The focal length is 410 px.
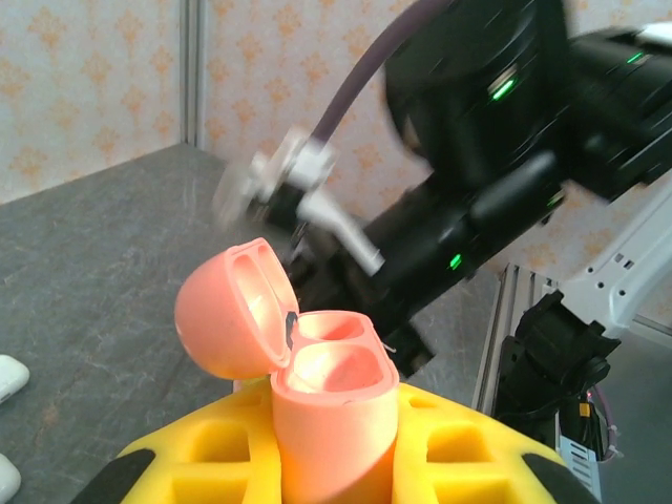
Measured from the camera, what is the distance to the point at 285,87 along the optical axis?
0.795 metres

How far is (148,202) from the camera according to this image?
68.2cm

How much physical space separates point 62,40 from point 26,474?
594 mm

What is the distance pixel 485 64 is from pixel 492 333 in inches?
20.43

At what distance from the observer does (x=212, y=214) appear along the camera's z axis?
0.692 metres

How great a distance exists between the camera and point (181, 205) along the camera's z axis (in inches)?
27.29

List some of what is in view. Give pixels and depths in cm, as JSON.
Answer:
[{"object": "coral-pink charging case", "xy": [320, 394], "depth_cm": 6.2}, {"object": "lid", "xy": [226, 315], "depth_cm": 5.8}]

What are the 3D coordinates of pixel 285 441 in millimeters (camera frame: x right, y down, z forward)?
(-7, 29, 63)

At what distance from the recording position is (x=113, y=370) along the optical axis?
0.422 m

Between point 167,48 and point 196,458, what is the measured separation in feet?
2.928

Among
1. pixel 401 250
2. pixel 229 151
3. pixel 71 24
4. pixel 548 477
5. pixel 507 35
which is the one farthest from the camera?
pixel 229 151

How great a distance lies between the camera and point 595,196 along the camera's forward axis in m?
0.210

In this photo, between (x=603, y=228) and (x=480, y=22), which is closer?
(x=480, y=22)

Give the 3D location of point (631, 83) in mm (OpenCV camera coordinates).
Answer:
(141, -79, 192)

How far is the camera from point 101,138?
2.426ft

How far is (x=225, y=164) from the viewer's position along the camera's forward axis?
0.851 metres

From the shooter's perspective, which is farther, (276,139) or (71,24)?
(276,139)

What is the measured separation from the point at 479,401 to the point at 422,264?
35.8 cm
